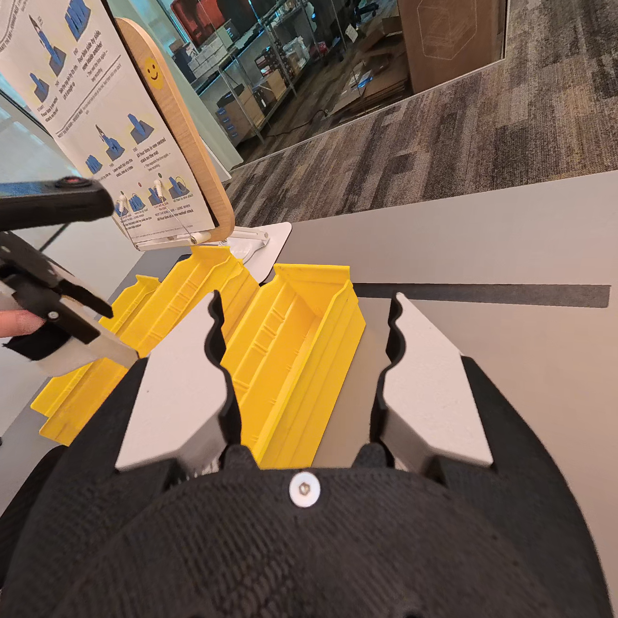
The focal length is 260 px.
[INFO] estimated depth of the spot at pixel column 422, row 142 (centimeters): 172.4
[INFO] estimated depth of the spot at pixel column 90, row 142 (centimeters): 38.6
[INFO] estimated depth of the spot at pixel column 615, row 441 (centimeters): 18.3
[INFO] estimated depth of the spot at pixel column 343, row 132 (centimeters): 240.0
[INFO] estimated depth of the spot at pixel column 106, row 410 (centimeters): 7.0
